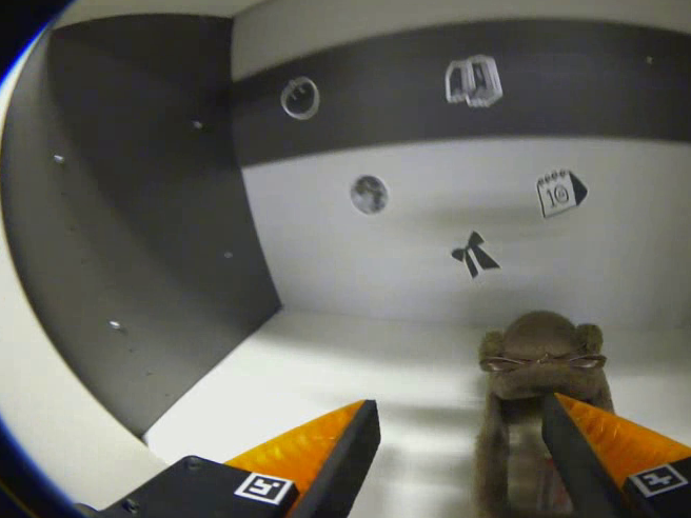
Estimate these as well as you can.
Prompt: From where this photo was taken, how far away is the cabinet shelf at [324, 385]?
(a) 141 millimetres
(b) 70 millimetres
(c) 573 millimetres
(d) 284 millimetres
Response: (d) 284 millimetres

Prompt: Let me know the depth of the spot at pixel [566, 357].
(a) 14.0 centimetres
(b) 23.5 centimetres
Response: (a) 14.0 centimetres

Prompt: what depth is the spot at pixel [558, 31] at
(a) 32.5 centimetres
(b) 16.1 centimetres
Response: (b) 16.1 centimetres

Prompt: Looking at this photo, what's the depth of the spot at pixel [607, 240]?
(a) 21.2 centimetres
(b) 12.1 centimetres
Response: (a) 21.2 centimetres

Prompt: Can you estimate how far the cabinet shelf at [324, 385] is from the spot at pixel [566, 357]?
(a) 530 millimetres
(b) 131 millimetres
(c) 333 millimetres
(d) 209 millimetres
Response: (d) 209 millimetres

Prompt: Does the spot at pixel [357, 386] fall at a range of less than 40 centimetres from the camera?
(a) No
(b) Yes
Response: (b) Yes

